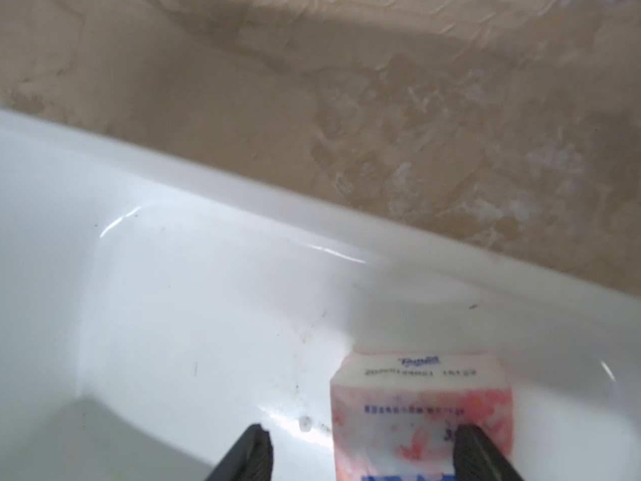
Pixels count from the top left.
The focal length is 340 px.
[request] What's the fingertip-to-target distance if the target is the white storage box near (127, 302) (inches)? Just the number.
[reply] 4.9
